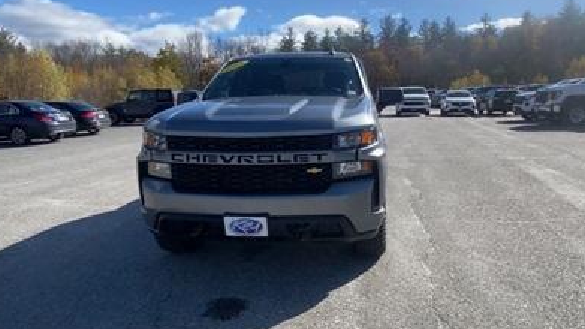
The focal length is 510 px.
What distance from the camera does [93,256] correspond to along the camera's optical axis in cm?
491

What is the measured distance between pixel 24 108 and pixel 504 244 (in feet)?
57.6

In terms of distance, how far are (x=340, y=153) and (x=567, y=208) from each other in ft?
13.0

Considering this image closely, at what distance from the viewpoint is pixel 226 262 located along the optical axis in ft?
15.1

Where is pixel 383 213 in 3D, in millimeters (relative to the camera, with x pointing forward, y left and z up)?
(3986, -728, -387)

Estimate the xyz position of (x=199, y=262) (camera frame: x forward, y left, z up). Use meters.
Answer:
(4.61, 0.83, -0.89)

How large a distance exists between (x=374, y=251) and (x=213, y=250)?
1.57 meters

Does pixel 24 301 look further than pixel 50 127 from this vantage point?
No

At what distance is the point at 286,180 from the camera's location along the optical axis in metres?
3.74

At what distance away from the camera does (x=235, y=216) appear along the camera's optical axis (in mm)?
3721

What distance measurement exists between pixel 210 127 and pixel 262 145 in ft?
1.44

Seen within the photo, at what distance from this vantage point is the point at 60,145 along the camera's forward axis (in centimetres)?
1743

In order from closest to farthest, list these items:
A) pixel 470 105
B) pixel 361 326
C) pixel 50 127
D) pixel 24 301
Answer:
1. pixel 361 326
2. pixel 24 301
3. pixel 50 127
4. pixel 470 105

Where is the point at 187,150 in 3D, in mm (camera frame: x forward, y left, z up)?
(3912, 794, 106)

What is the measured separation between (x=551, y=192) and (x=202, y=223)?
551 centimetres

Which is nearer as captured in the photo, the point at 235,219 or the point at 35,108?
the point at 235,219

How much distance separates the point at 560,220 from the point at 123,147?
13.4 meters

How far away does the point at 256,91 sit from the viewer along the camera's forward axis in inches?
208

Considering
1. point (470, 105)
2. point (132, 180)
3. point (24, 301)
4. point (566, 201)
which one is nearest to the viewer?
point (24, 301)

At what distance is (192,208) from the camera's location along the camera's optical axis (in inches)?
152

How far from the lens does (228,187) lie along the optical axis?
3.85m

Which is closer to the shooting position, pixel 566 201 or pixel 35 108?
pixel 566 201

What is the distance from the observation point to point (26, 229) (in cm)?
603
